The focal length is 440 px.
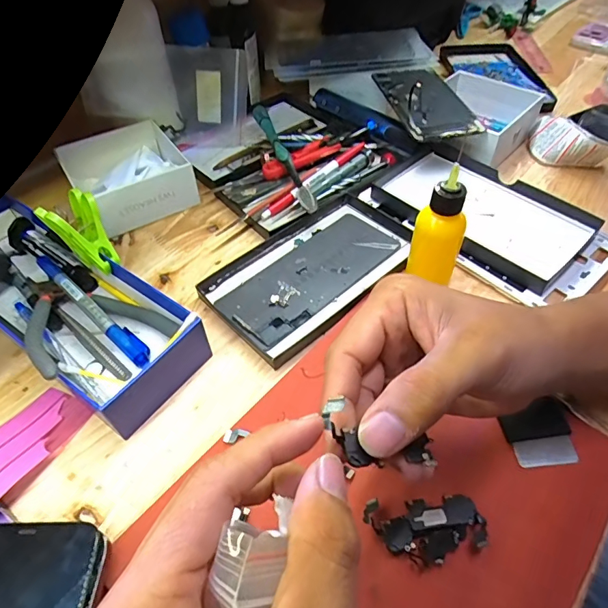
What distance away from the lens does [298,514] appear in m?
0.139

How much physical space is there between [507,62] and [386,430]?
574 mm

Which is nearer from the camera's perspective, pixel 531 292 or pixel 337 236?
pixel 531 292

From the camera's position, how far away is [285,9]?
1.641 ft

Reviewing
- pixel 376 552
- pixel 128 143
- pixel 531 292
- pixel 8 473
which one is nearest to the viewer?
pixel 376 552

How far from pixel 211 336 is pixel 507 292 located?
0.234 meters

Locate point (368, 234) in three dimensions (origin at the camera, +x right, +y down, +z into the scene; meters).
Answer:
(0.058, -0.062, 0.395)

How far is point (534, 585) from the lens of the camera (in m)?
0.227

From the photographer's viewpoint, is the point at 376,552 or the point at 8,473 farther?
the point at 8,473

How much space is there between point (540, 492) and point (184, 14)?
0.510 meters

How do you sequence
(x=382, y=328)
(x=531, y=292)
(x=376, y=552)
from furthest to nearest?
(x=531, y=292) → (x=376, y=552) → (x=382, y=328)

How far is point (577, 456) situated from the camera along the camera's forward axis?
263 millimetres

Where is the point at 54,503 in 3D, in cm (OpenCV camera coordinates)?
(-14.6, 11.7, 25.9)

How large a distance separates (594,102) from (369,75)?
0.259 metres

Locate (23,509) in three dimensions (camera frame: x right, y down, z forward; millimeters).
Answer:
(-164, 120, 258)

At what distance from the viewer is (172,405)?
0.301m

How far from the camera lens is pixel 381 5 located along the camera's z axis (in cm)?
79.0

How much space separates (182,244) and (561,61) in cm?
58.3

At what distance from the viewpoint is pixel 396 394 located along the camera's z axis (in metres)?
0.175

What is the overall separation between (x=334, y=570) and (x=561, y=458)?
19.9 cm

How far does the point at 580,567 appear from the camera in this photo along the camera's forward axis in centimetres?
23.1

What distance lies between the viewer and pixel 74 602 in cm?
20.4

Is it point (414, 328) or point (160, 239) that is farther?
point (160, 239)
